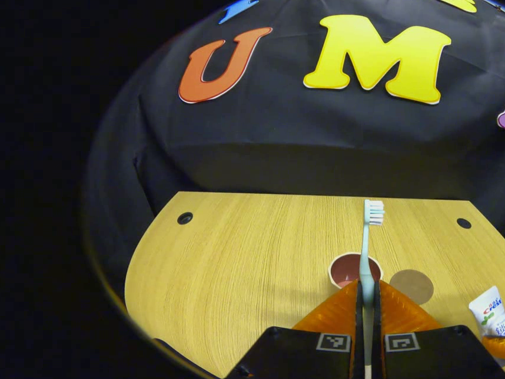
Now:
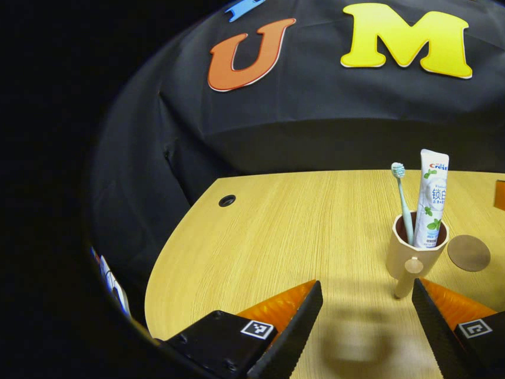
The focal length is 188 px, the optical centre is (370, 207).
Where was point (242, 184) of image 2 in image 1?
[200, 201]
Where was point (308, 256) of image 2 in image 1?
[255, 285]
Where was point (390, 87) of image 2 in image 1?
[349, 112]
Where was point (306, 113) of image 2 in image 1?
[264, 135]
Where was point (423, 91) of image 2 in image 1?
[383, 118]
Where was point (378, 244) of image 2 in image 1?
[321, 276]
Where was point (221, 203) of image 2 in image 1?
[179, 219]
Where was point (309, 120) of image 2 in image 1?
[266, 142]
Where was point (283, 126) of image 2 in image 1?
[242, 146]
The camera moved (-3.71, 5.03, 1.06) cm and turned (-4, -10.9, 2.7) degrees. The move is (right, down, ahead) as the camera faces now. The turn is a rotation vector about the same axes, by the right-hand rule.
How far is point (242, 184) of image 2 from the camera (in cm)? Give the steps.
Match in image 1: (200, 201)
Lens distortion: too large to triangulate
Depth by eye ≈ 46.9 cm
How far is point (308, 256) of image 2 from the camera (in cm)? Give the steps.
Match in image 1: (255, 285)
Lens distortion: too large to triangulate
Depth by eye ≈ 29.3 cm
